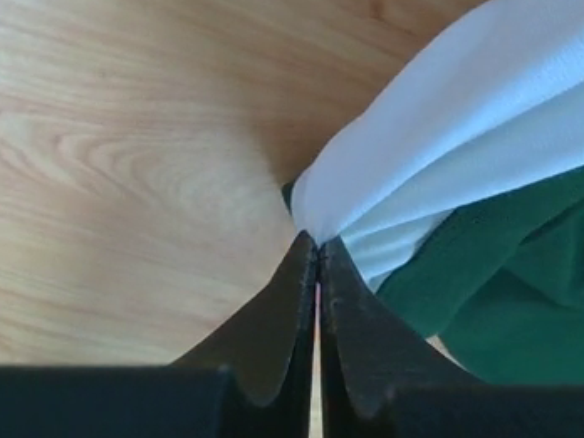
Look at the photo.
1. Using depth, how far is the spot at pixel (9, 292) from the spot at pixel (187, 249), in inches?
I'd say 2.6 in.
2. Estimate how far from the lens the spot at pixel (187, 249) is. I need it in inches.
Roughly 10.1 in from the viewpoint.
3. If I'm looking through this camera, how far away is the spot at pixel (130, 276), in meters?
I'd say 0.255 m.
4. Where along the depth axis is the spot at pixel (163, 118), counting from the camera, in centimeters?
23.1 cm or so.
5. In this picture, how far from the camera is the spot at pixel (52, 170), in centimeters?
Estimated at 22.8 cm.
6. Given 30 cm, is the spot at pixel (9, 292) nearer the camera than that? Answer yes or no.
yes
